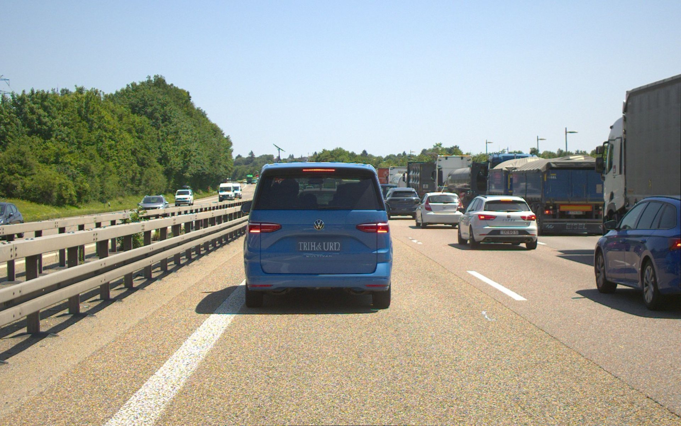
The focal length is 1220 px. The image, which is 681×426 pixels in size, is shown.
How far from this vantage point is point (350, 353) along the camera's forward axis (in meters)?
11.7

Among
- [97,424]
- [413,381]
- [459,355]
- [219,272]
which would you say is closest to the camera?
[97,424]

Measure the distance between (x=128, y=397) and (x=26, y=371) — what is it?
174 centimetres

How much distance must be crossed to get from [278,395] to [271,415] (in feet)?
2.32

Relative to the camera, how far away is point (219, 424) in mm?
8039

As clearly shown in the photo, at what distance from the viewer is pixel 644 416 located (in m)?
8.30

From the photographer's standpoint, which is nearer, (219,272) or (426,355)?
(426,355)

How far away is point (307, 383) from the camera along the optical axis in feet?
32.1

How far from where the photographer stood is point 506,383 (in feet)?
32.3

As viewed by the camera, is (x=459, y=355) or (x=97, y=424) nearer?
(x=97, y=424)

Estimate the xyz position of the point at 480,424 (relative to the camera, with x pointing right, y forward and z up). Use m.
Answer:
(0.95, 8.07, -1.42)

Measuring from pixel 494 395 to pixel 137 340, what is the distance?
15.3ft

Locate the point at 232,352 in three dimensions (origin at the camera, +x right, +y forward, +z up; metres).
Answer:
(-1.02, 11.71, -1.37)

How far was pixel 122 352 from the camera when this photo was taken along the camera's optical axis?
38.2ft

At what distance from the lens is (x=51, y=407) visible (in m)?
8.71

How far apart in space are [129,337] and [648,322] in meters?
6.13

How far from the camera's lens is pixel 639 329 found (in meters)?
13.8

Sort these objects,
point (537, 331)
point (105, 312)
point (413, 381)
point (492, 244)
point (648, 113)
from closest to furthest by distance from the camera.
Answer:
point (413, 381) < point (537, 331) < point (105, 312) < point (648, 113) < point (492, 244)

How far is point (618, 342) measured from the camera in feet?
41.0

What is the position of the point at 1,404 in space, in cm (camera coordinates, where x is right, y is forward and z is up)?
(-245, 884, -141)

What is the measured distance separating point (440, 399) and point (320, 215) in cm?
588

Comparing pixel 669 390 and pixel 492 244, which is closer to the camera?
pixel 669 390

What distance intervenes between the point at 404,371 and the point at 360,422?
229 cm
